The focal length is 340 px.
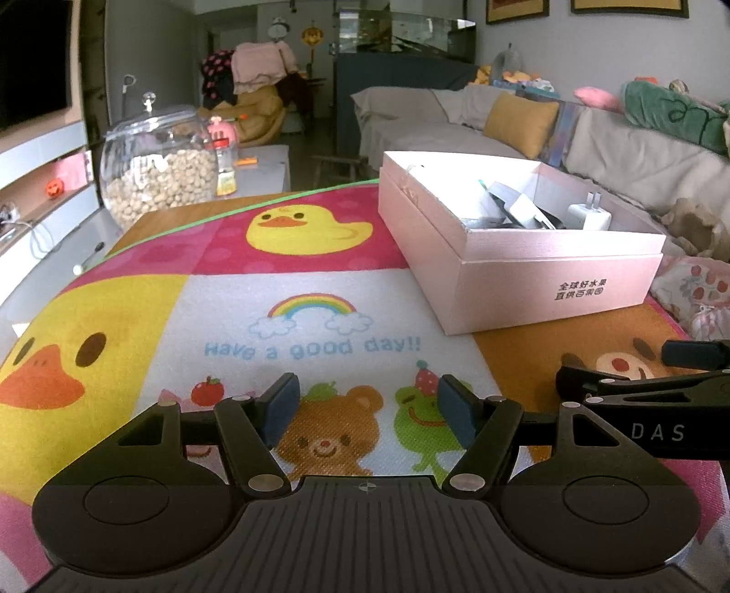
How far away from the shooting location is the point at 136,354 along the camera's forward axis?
0.571 ft

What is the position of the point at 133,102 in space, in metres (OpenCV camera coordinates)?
(-2.348, -2.006, 2.416)

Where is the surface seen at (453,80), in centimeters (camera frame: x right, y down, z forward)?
(58.5, -148.6, 190.3)

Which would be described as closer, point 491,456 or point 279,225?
point 491,456

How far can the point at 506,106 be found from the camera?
1.222m

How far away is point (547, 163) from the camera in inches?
43.88

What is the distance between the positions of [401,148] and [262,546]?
1313 mm

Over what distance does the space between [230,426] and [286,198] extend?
13.96 inches

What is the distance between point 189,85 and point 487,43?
12.736 ft

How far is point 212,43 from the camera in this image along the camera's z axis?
3677mm

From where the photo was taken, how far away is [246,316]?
8.28 inches

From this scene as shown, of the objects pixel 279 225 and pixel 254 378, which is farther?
pixel 279 225

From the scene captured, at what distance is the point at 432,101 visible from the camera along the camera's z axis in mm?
1797

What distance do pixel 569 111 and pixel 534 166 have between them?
1.001 meters

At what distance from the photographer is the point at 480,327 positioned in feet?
0.655

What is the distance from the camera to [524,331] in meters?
0.203

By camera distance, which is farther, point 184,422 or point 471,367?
point 471,367
